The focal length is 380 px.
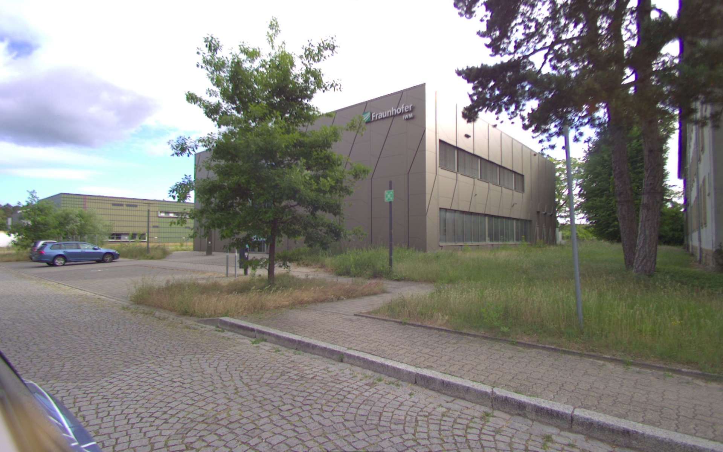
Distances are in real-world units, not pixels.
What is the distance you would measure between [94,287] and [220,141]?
846 cm

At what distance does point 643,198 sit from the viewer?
10762 mm

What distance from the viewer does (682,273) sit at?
10176mm

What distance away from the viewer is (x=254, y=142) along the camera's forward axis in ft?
27.1

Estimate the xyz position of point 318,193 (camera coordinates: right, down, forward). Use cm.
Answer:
(-97, -77, 957)

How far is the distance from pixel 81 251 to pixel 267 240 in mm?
20881

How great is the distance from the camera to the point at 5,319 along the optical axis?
7029mm

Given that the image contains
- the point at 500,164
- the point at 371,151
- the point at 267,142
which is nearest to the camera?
the point at 267,142

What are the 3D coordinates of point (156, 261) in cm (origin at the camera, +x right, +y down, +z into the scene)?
(-1421, 252, 2676)

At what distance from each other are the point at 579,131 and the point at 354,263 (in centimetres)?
924

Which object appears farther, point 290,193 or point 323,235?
point 323,235

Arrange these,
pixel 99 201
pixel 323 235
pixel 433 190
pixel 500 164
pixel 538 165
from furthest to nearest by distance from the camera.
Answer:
pixel 99 201 → pixel 538 165 → pixel 500 164 → pixel 433 190 → pixel 323 235

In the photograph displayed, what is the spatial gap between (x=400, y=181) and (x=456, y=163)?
4.85 m

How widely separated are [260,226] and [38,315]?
188 inches

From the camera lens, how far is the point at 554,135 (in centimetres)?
1038

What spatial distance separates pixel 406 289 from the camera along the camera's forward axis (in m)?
11.0

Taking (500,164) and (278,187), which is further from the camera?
(500,164)

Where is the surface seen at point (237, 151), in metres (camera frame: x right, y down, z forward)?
(-2.95, -1.78, 9.40)

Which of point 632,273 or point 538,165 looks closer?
point 632,273

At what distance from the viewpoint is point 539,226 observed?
128ft

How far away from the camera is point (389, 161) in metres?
22.8

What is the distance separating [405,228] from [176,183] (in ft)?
48.3

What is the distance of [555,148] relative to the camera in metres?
10.4
